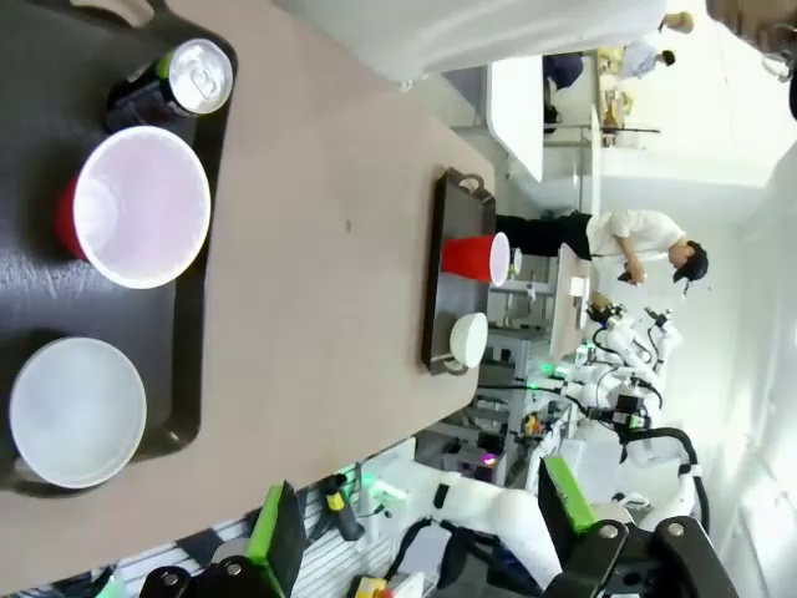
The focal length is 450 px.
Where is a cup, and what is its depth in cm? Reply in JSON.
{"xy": [477, 258], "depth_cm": 84.0}
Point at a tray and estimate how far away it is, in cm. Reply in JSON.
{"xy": [463, 211], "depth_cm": 92.2}
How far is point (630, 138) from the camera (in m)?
3.746
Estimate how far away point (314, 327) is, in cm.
56.3
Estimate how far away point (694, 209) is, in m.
3.818
